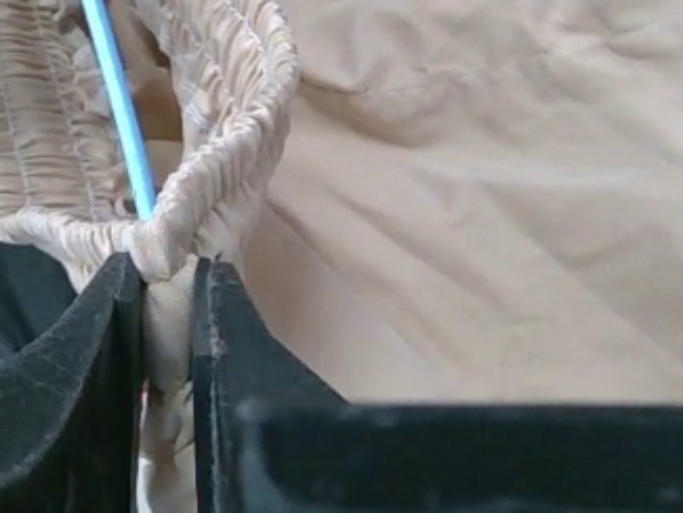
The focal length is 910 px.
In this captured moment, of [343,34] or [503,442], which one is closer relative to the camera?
[503,442]

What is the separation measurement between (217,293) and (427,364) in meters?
0.215

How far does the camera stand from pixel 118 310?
0.379 ft

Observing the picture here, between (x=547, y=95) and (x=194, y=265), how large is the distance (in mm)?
218

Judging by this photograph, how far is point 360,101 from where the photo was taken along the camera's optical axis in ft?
1.138

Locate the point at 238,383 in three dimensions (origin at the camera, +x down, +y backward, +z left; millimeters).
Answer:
(13, -93, 11)

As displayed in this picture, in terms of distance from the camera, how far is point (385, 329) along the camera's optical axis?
0.337 m

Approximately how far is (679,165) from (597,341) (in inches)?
2.49

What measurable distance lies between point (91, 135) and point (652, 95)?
0.201 meters

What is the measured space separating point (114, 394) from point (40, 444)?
0.053 ft

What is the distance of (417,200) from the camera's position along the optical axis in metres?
0.338

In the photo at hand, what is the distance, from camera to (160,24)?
0.644ft

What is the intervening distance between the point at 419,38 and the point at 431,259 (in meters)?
0.083

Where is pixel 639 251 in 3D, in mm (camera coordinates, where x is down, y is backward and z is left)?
(-3, -314, -95)

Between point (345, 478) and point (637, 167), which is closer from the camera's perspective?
point (345, 478)

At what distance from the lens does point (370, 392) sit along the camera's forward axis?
1.101 feet

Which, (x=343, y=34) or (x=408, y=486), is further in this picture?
(x=343, y=34)

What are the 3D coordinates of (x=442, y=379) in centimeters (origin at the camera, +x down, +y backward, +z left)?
(4.2, -32.9, -3.3)

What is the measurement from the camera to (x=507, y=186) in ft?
1.077

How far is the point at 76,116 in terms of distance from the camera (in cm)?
19.6

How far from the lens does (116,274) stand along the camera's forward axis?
0.131m
